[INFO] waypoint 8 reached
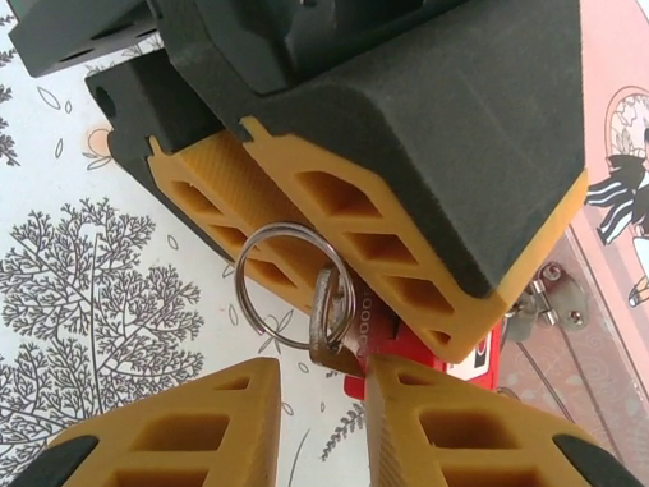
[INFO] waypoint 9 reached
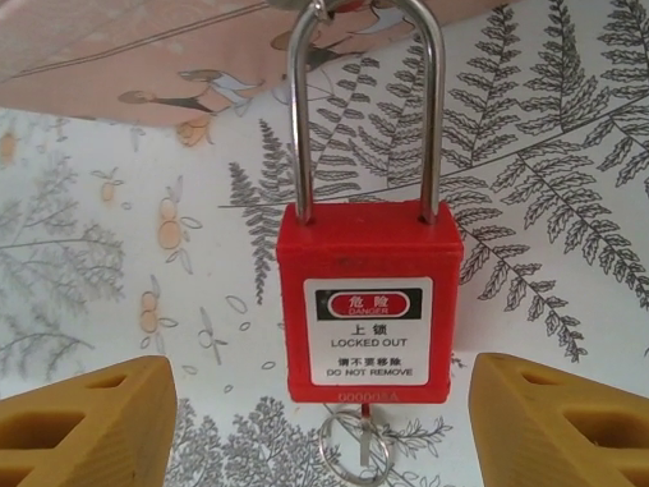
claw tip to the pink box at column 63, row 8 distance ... 3.4 inches
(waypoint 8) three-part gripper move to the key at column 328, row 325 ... 0.0 inches right, 0.3 inches up, 0.2 inches forward
